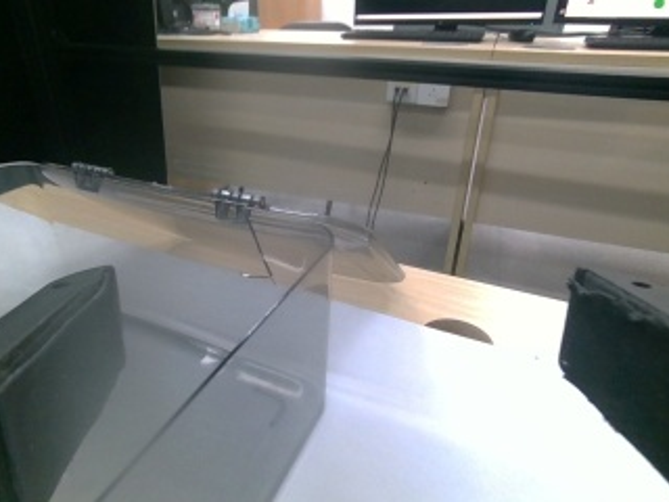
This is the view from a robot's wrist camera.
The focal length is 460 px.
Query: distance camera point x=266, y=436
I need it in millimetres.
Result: 169 mm.
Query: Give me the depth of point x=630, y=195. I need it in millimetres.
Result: 1240 mm.
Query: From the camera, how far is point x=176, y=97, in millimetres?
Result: 1575 mm.
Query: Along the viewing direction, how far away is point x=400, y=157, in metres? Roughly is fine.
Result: 1.39 m.
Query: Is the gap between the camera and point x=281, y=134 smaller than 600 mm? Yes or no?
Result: No.
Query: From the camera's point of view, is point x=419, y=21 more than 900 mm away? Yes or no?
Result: Yes.
